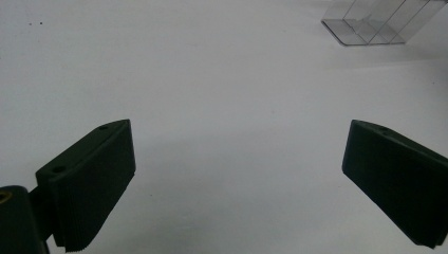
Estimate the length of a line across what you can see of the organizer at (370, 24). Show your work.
Real span ≈ 13.8 cm
Edge pixels: (322, 23), (425, 23)
Apparent span = 425 - 322 = 103 px
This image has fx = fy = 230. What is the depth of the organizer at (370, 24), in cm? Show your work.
Depth = focal length * real span / apparent span = 230 * 13.8 / 103 = 30.8 cm
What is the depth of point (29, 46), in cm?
19.0
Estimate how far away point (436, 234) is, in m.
0.065
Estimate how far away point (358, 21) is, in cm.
28.4
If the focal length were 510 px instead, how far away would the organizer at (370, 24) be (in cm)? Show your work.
Depth = focal length * real span / apparent span = 510 * 13.8 / 103 = 68.3 cm
